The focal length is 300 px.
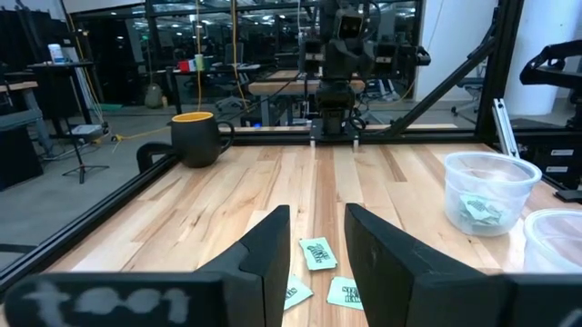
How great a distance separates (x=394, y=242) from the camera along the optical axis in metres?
0.07

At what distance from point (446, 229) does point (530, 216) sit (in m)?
0.14

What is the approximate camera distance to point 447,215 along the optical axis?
41.5 cm

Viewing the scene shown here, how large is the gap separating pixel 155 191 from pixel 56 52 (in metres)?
3.75

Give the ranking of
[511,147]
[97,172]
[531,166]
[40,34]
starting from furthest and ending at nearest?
[40,34]
[97,172]
[511,147]
[531,166]

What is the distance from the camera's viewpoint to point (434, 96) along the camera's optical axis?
0.70m

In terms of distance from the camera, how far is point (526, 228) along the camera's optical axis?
0.833ft

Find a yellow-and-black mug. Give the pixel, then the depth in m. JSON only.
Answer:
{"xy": [201, 139], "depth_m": 0.615}

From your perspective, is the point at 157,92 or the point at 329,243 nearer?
the point at 329,243

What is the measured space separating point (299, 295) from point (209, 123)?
434mm

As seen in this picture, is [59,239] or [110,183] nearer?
[59,239]

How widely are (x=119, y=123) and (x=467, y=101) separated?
4852 millimetres

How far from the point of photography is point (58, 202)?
226.8 centimetres

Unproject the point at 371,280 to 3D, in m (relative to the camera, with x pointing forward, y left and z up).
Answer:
(0.080, -0.021, -0.031)

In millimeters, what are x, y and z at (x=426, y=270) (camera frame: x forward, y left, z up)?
(60, -27, -21)

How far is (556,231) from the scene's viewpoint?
270 mm

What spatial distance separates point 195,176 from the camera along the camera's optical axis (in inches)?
23.59

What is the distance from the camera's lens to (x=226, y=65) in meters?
3.55
